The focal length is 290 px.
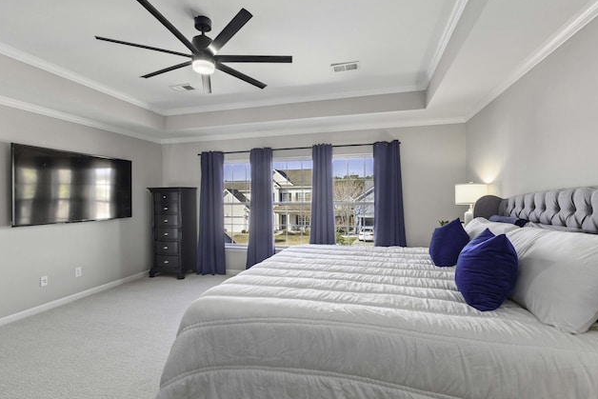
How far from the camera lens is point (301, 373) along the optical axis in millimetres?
1291

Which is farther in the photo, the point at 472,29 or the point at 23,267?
the point at 23,267

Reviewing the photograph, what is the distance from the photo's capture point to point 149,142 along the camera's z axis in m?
5.18

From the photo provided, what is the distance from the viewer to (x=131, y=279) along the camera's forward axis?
476 cm

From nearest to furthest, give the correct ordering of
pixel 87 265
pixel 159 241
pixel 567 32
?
pixel 567 32, pixel 87 265, pixel 159 241

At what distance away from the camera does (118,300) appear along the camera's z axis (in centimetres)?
382

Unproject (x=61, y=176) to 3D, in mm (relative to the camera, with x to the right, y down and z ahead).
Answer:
(-3021, -291, 3651)

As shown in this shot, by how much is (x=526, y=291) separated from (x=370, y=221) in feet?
11.0

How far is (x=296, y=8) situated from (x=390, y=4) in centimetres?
74

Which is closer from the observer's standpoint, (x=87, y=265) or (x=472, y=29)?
(x=472, y=29)

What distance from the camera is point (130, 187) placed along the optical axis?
184 inches

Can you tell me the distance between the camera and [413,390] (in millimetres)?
1167

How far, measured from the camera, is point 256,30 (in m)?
2.59

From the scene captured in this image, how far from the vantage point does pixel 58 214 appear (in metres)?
3.62

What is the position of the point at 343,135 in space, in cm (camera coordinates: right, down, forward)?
(72, -103, 466)

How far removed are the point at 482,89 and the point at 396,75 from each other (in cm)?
94

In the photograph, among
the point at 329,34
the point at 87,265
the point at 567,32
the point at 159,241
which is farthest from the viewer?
the point at 159,241

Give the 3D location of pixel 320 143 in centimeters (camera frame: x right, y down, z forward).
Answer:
(35, -93, 477)

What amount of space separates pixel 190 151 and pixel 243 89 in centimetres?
199

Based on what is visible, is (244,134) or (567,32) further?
(244,134)

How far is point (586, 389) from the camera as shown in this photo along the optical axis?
1023mm

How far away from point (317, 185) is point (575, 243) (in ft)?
11.4

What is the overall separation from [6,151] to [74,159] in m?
0.68
